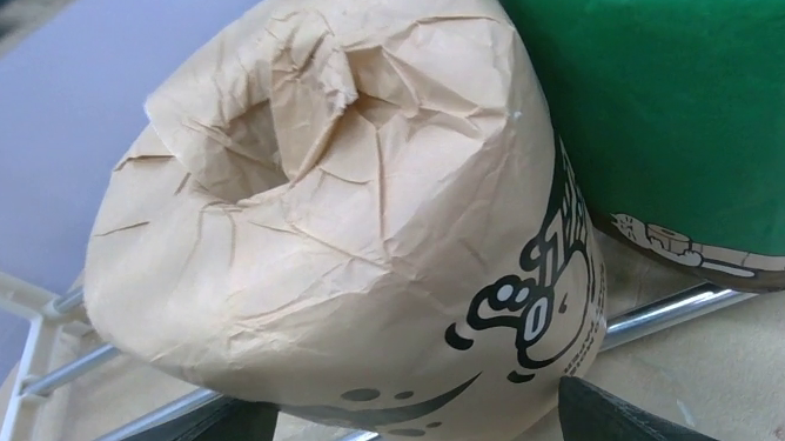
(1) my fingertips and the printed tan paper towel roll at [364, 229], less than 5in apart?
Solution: Yes.
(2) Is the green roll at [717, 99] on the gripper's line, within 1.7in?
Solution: No.
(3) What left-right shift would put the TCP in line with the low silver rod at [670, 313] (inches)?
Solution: 3.3in right.
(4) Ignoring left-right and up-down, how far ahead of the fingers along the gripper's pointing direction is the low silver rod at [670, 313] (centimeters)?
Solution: The low silver rod at [670, 313] is 2.7cm ahead.
